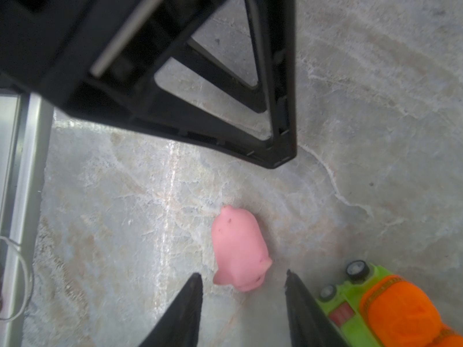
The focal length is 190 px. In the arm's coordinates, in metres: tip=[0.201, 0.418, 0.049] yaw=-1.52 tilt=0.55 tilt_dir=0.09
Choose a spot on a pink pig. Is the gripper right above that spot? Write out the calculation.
Pink pig: pixel (239, 249)
Going straight down, the gripper lands at: (242, 275)
Offset right in the image ≈ -0.002 m
Offset up in the image ≈ 0.012 m
Image right, in the arm's axes = (cos(yaw), sin(yaw)) = (cos(-1.52), sin(-1.52)) = (0.051, -0.999)
Image up, in the arm's axes = (-sin(yaw), cos(yaw)) = (0.999, 0.051)
Move = offset right × image right + offset up × image up = -0.002 × (0.051, -0.999) + 0.012 × (0.999, 0.051) = (0.012, 0.003) m
New position = tip + move = (0.201, 0.418) + (0.012, 0.003) = (0.213, 0.421) m
Length of the move = √(0.012² + 0.003²) = 0.012 m
Lined up (within 0.02 m)? 0.012 < 0.02, so yes
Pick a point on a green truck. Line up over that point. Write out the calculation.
Green truck: pixel (384, 306)
Going straight down, the gripper lands at: (242, 275)
Offset right in the image ≈ 0.068 m
Offset up in the image ≈ -0.008 m
Image right, in the arm's axes = (cos(yaw), sin(yaw)) = (cos(-1.52), sin(-1.52)) = (0.051, -0.999)
Image up, in the arm's axes = (-sin(yaw), cos(yaw)) = (0.999, 0.051)
Move = offset right × image right + offset up × image up = 0.068 × (0.051, -0.999) + (-0.008) × (0.999, 0.051) = (-0.005, -0.068) m
New position = tip + move = (0.201, 0.418) + (-0.005, -0.068) = (0.196, 0.350) m
Length of the move = √((-0.005)² + (-0.068)²) = 0.068 m
Already lined up (within 0.02 m)? 0.068 ≥ 0.02, so no
